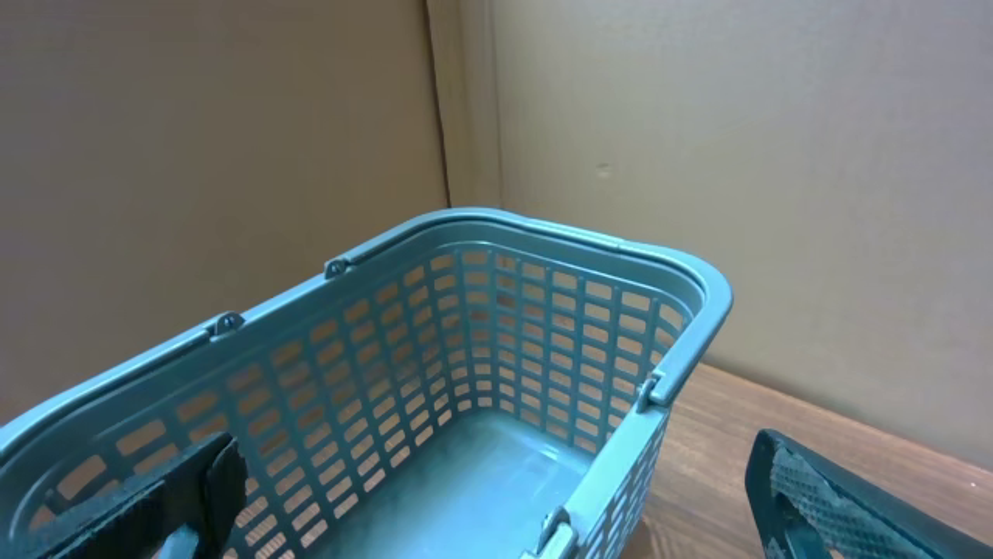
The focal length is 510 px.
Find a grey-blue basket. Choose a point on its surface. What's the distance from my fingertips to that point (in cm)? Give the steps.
Where the fingertips would meet: pixel (492, 459), depth ≈ 9.5 cm
Grey-blue basket: pixel (439, 390), depth ≈ 56.6 cm
Ahead = object depth − fingertip depth = 56.6 − 9.5 = 47.1 cm
Right of the fingertips ≈ -6.4 cm
Down from the fingertips ≈ 8.9 cm
Straight-line distance = √(ahead² + right² + down²) = √(47.1² + (-6.4)² + 8.9²) = 48.4 cm
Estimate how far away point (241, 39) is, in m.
0.492
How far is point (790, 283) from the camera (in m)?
0.599
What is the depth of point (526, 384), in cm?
57.6
